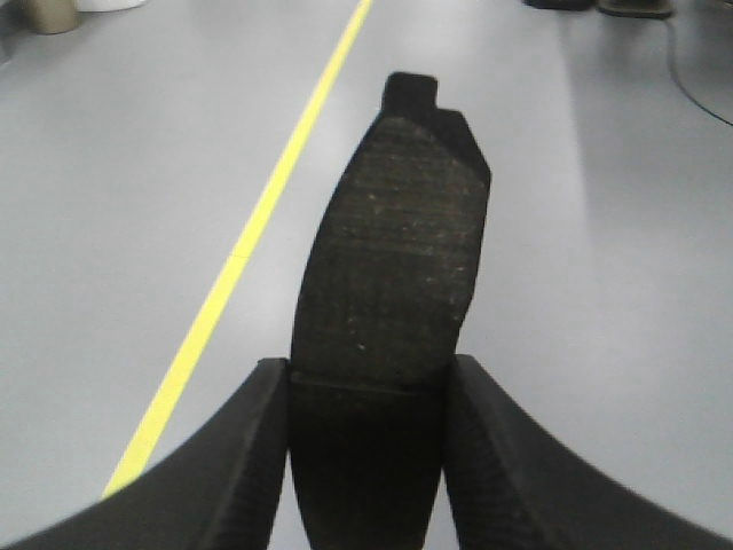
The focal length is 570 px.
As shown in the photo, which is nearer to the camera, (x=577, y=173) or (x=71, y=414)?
(x=71, y=414)

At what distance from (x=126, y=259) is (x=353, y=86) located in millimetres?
1218

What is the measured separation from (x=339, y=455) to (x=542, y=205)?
69.48 inches

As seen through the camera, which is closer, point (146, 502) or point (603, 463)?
point (146, 502)

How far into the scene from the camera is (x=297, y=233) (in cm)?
169.7

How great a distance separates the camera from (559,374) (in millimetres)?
1328

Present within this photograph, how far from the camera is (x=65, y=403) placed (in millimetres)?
1285

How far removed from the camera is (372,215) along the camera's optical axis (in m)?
0.117

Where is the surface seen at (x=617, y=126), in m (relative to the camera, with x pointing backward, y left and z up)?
(-2.123, -0.948, 0.488)

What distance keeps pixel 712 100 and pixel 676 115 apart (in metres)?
0.219

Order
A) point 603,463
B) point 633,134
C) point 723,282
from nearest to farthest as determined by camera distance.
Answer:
point 603,463, point 723,282, point 633,134

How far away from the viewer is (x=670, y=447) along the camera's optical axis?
118.8 centimetres

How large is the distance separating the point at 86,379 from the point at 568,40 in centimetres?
248.3

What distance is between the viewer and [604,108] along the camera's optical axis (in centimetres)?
222.2

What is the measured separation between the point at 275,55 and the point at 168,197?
3.587 ft

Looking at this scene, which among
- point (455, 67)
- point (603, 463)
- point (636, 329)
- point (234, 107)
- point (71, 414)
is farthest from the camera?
point (455, 67)

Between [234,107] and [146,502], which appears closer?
[146,502]

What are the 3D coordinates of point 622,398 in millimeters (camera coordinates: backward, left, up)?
(-1277, -580, -317)

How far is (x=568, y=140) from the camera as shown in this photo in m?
2.055

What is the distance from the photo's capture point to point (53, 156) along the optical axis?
2025mm

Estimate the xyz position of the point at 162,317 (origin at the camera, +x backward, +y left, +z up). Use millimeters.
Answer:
(-1463, 519, -157)

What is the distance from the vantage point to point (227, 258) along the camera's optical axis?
162.1 centimetres

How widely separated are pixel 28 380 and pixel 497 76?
2.045m
